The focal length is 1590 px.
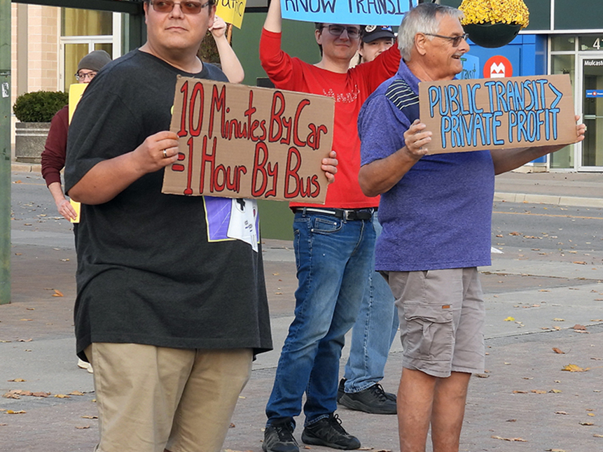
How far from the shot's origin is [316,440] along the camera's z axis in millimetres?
7399

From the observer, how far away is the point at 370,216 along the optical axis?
7.30m

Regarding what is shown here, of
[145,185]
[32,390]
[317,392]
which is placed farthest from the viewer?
[32,390]

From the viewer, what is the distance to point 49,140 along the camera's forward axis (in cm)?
927

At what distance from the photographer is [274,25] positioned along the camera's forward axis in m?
7.11

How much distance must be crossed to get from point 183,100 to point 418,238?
5.44 ft

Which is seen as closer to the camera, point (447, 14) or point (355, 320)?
point (447, 14)

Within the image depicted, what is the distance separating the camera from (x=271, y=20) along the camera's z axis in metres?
7.18

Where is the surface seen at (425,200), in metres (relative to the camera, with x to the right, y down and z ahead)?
(0.47, -0.10, 6.07)

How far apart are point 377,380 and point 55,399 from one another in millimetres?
1721

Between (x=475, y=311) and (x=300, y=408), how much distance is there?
154 centimetres

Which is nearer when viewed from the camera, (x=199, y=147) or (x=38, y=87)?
(x=199, y=147)

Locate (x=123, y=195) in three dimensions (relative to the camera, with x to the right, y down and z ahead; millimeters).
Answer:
(-516, -88, 4628)

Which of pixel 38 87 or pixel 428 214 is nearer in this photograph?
pixel 428 214

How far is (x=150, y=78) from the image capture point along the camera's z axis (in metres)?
4.66

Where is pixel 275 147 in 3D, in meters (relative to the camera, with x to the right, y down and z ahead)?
(-0.08, -0.25, 5.09)

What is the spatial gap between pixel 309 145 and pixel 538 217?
2038cm

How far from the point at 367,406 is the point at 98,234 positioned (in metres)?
3.93

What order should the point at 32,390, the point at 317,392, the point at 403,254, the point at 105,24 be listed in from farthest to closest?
the point at 105,24
the point at 32,390
the point at 317,392
the point at 403,254

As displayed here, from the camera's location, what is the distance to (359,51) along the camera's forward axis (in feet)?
26.8

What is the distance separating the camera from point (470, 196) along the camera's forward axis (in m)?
6.10

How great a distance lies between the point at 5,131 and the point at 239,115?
8.04 m

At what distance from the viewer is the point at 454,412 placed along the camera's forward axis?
20.0 ft
